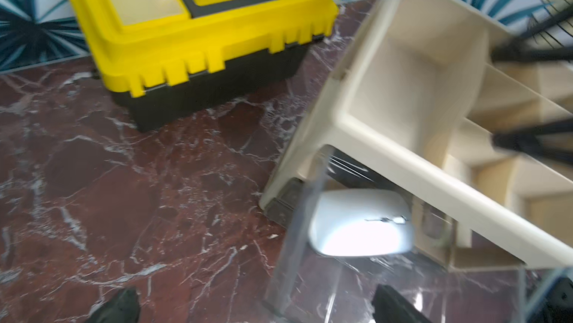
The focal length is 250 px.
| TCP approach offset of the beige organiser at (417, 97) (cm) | 17.8 |
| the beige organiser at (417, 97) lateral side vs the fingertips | right |
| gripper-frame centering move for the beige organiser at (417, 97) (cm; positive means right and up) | (15.7, 2.3) |
